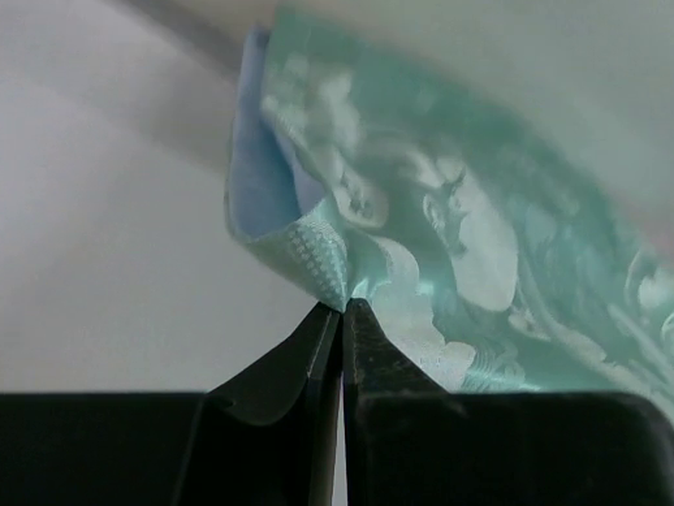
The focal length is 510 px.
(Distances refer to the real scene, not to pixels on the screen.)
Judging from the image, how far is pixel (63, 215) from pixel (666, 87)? 521 millimeters or so.
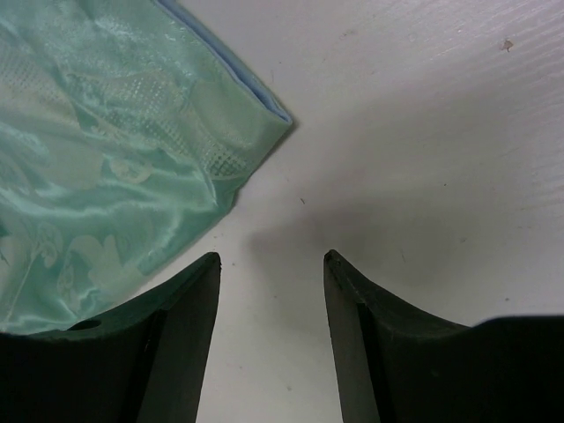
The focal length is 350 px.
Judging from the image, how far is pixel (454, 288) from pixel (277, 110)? 92 millimeters or so.
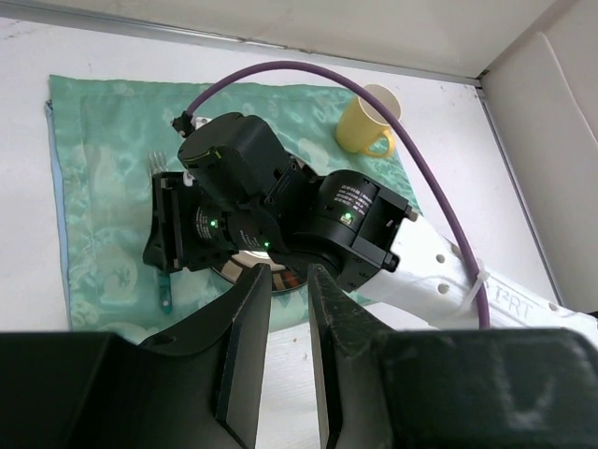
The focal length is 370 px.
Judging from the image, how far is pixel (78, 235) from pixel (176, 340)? 437 millimeters or so.
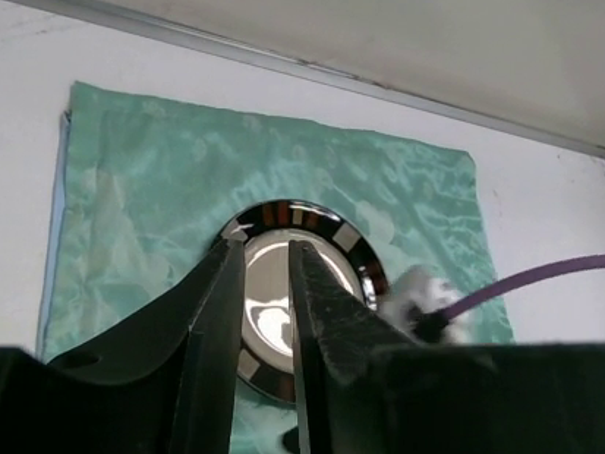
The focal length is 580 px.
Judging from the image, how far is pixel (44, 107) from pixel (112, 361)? 600 millimeters or so.
